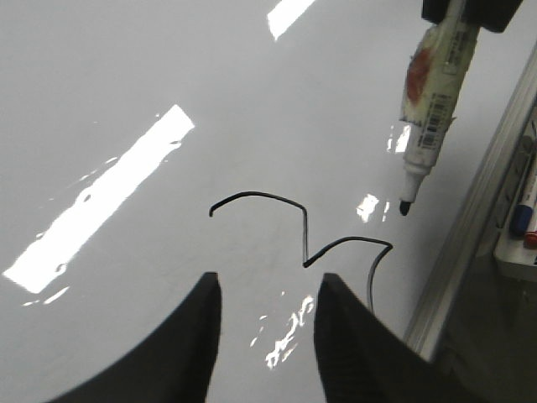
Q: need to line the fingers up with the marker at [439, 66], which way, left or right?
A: right
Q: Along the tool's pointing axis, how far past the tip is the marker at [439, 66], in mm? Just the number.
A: 84
